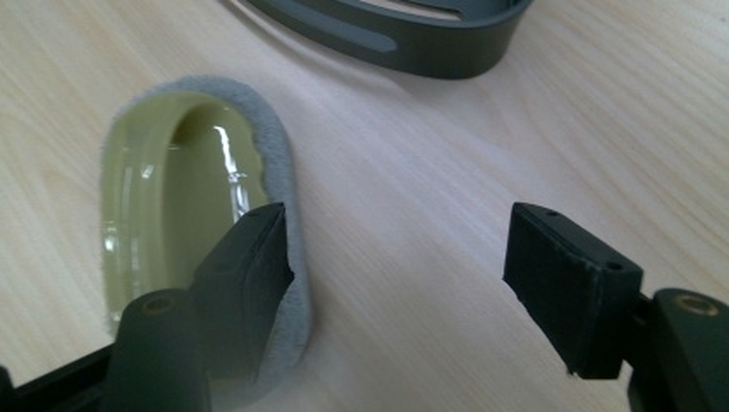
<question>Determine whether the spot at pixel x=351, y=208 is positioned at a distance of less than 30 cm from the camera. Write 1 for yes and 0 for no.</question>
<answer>1</answer>
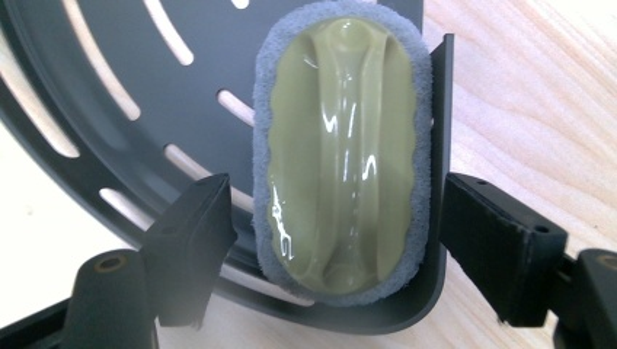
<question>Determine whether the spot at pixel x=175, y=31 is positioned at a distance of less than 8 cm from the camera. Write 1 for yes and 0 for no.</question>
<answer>0</answer>
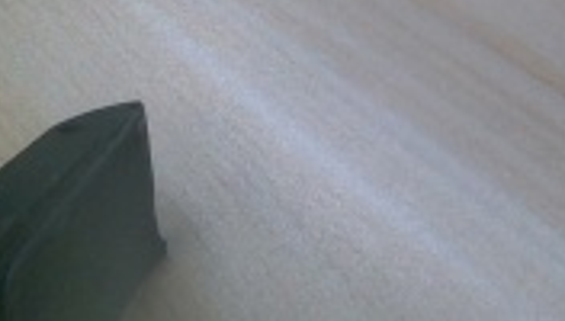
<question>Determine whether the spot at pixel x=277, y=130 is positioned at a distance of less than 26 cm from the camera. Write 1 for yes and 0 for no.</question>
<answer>1</answer>
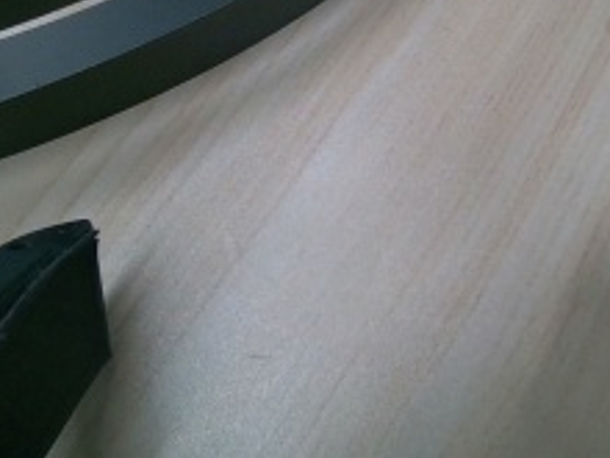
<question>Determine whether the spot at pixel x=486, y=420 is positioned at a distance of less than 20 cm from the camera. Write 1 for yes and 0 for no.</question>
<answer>1</answer>
